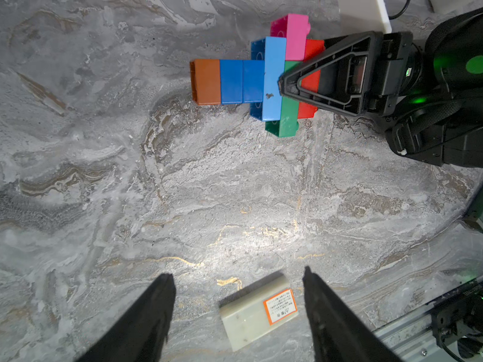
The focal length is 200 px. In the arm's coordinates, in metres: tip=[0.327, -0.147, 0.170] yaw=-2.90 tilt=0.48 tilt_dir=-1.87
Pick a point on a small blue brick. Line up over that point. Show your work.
Small blue brick: pixel (231, 67)
Going straight down, the gripper lands at: (207, 207)
Error right in the picture ≈ 0.015 m
Error up in the picture ≈ 0.127 m
Picture right, in the arm's axes = (cos(yaw), sin(yaw)) = (cos(-2.90), sin(-2.90)) = (-0.971, -0.239)
Picture up, in the arm's axes = (-sin(yaw), cos(yaw)) = (0.239, -0.971)
Move = error right · picture right + error up · picture up = 0.015 · (-0.971, -0.239) + 0.127 · (0.239, -0.971) = (0.016, -0.127) m
Goal = tip + move = (0.327, -0.147) + (0.016, -0.127) = (0.343, -0.274) m
Distance to move = √(0.016² + (-0.127)²) = 0.128 m
Lined up already (within 0.02 m)? 0.128 ≥ 0.02, so no
